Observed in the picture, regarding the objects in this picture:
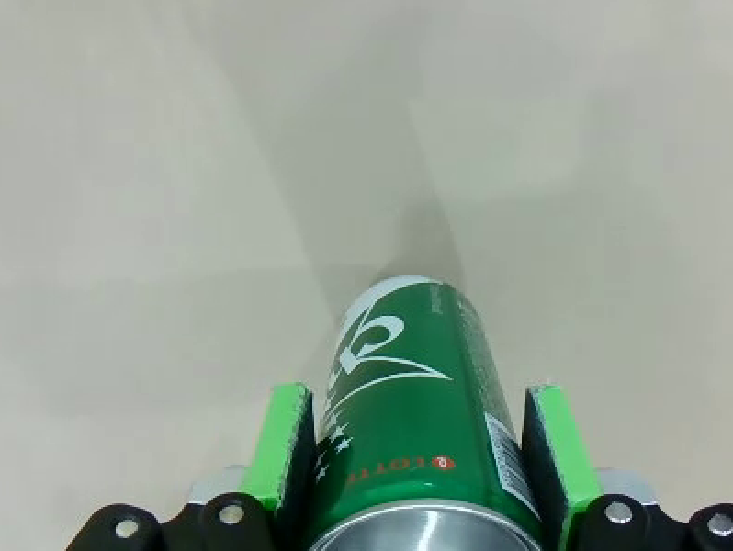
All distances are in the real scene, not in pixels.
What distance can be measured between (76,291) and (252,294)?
2.87 inches

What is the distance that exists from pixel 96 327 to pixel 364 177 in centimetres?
12.2

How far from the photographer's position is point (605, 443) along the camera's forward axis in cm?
26.2

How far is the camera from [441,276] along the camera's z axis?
0.245 metres

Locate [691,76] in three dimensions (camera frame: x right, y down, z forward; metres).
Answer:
(0.125, -0.077, 0.227)

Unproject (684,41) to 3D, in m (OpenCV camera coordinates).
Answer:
(0.121, -0.091, 0.223)

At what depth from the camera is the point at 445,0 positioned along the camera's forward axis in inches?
8.74

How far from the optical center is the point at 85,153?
23.5 centimetres

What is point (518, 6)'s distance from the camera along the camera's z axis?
8.74 inches

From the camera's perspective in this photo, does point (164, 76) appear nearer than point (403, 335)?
No

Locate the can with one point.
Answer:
(406, 403)

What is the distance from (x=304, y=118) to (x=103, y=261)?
0.313 ft

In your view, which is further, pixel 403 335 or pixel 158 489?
pixel 158 489

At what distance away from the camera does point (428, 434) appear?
0.121 m

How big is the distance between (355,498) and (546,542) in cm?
3.6

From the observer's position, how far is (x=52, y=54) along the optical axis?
0.226 metres

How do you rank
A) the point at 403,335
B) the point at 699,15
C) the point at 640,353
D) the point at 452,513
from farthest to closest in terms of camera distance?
the point at 640,353
the point at 699,15
the point at 403,335
the point at 452,513

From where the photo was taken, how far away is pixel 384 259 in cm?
24.4
